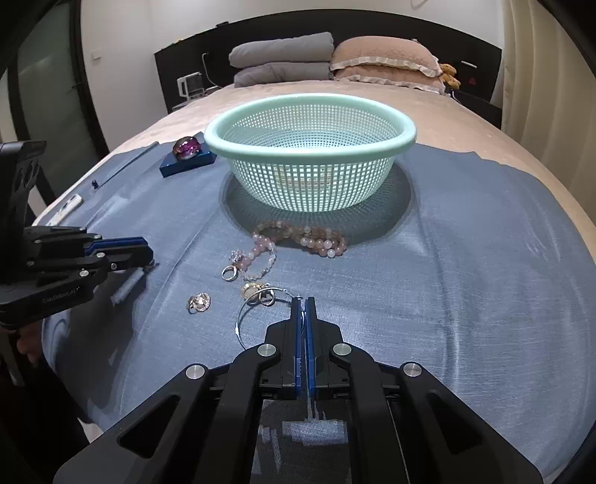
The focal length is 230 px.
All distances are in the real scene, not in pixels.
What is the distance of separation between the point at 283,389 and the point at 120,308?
16.2cm

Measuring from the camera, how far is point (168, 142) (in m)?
0.430

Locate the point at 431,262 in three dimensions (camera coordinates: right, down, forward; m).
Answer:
(0.105, 0.012, 0.156)

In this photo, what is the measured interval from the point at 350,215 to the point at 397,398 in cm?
16.1

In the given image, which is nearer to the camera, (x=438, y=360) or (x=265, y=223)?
(x=438, y=360)

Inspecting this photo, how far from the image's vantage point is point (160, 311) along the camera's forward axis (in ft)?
0.467

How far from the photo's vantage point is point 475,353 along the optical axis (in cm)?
10.1

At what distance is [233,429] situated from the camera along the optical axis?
4.3 centimetres

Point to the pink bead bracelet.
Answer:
(298, 238)

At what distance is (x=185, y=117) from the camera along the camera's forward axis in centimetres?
64.3

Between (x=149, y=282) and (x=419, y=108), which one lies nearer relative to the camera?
(x=149, y=282)

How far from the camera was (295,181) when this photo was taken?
15.6cm

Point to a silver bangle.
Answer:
(244, 315)

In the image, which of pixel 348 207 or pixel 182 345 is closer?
pixel 182 345

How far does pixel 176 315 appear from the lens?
140 millimetres

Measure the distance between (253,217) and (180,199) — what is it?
10.8cm

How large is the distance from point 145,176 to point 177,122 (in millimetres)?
446

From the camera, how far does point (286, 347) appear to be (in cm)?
8.1

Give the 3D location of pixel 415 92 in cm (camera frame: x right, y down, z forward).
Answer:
(55.6, -72.3, 78.4)
